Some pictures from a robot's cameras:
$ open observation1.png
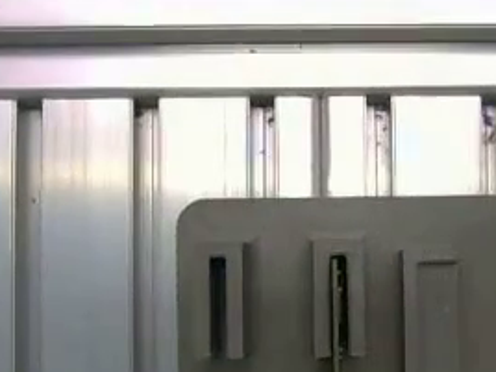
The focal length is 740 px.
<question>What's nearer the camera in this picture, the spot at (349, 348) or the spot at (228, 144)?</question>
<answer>the spot at (349, 348)</answer>
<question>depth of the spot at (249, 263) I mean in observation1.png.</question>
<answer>23.4 cm</answer>
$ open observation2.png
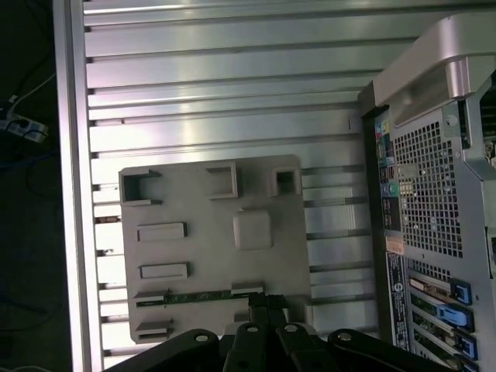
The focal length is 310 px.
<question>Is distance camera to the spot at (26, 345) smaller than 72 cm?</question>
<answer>nope</answer>
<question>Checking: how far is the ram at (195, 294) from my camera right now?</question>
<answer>35.6 cm</answer>
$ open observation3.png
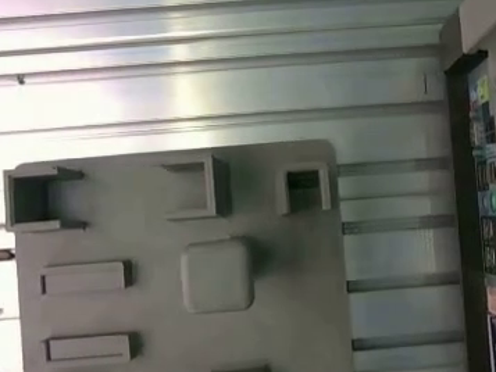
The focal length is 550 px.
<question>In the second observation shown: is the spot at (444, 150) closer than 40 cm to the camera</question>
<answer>yep</answer>
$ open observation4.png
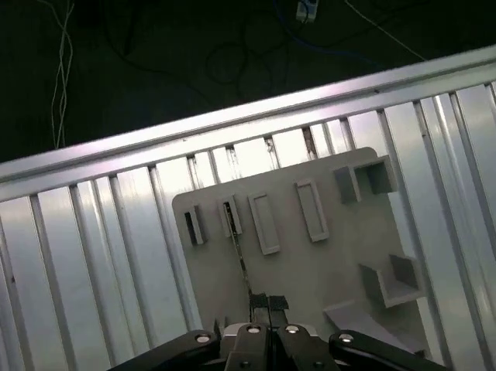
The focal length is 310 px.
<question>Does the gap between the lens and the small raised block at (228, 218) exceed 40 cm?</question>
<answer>nope</answer>
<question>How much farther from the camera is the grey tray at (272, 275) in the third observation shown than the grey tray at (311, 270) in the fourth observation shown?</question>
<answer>7.0 cm</answer>
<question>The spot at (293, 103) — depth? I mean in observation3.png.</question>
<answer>37.9 cm</answer>
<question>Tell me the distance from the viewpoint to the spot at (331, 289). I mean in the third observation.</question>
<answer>36.4 cm</answer>
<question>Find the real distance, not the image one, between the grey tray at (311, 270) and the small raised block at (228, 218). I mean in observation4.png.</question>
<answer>9.7 cm</answer>
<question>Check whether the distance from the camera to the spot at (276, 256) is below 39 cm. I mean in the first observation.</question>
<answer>yep</answer>
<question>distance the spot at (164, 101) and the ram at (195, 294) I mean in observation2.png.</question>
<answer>23.5 cm</answer>
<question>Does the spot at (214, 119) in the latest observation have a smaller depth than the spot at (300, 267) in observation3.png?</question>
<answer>yep</answer>
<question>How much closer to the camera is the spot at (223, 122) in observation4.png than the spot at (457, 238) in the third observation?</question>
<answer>5.5 cm</answer>
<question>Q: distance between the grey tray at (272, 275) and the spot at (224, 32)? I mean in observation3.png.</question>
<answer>17.0 cm</answer>
